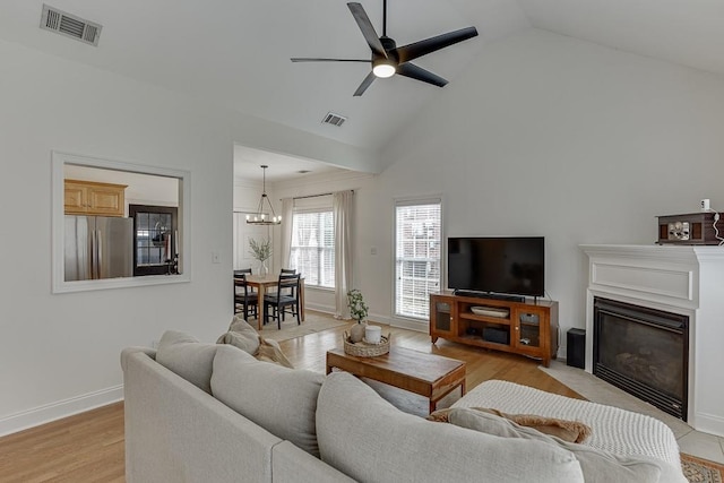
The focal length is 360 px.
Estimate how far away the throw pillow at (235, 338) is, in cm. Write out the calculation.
Opposite edges: (219, 337), (257, 350)
Actual span ≈ 23.2 cm
Span in pixels = √((257 − 219)² + (350 − 337)²) = 40 px
Distance = focal length × actual span / span in pixels = 360 × 23.2 / 40 = 208.8 cm
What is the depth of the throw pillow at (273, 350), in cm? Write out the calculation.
Opposite edges: (253, 355), (294, 366)
Actual span ≈ 24.5 cm
Span in pixels = √((294 − 253)² + (366 − 355)²) = 42 px
Distance = focal length × actual span / span in pixels = 360 × 24.5 / 42 = 210.0 cm
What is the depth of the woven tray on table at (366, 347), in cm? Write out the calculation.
Opposite edges: (343, 344), (390, 346)
Actual span ≈ 40.1 cm
Span in pixels = √((390 − 343)² + (346 − 344)²) = 47 px
Distance = focal length × actual span / span in pixels = 360 × 40.1 / 47 = 307.1 cm
